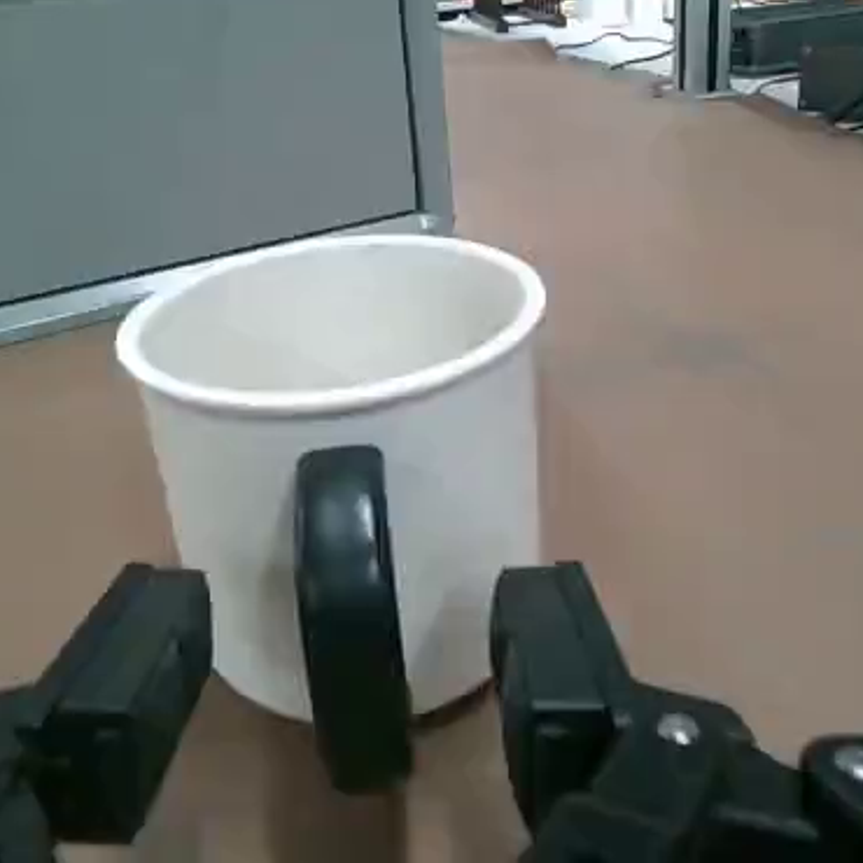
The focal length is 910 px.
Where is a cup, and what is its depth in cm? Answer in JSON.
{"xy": [372, 558], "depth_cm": 14.3}
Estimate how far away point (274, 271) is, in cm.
23.5
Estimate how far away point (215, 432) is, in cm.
16.5
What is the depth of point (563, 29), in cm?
153.6
